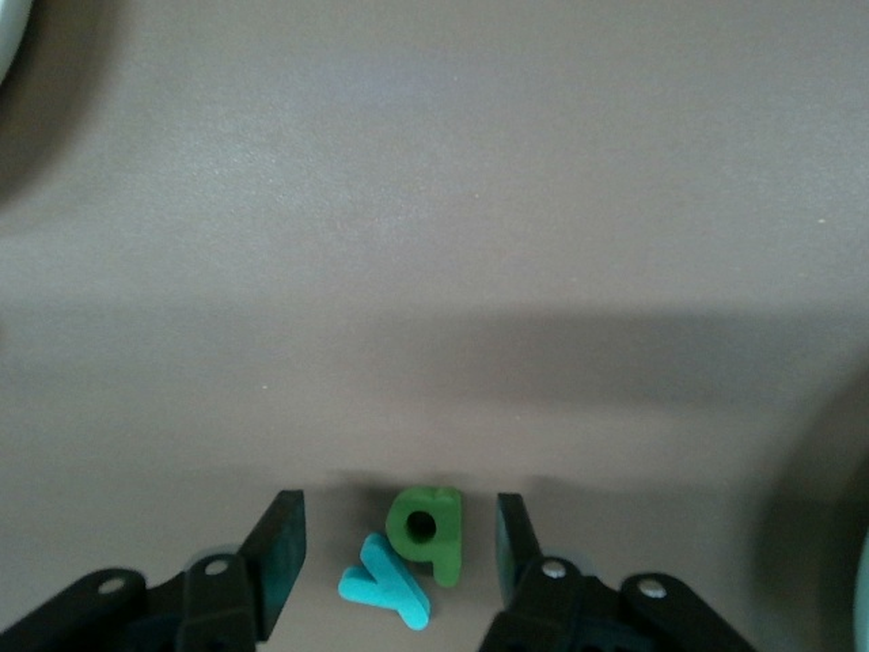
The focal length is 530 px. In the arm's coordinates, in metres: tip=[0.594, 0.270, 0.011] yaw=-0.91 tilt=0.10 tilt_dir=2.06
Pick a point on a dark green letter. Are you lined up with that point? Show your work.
Dark green letter: at (428, 533)
Where the gripper would land: (407, 506)
Error right in the picture ≈ 0.006 m
Error up in the picture ≈ -0.012 m
Picture right, in the arm's axes = (cos(yaw), sin(yaw)) = (cos(-0.91), sin(-0.91)) = (0.614, -0.790)
Picture up, in the arm's axes = (-sin(yaw), cos(yaw)) = (0.790, 0.614)
Move = error right × picture right + error up × picture up = 0.006 × (0.614, -0.790) + (-0.012) × (0.790, 0.614) = (-0.006, -0.012) m
Target = tip + move = (0.594, 0.270) + (-0.006, -0.012) = (0.588, 0.258) m
Length of the move = √((-0.006)² + (-0.012)²) = 0.013 m
Lined up (within 0.02 m)? 0.013 < 0.02, so yes
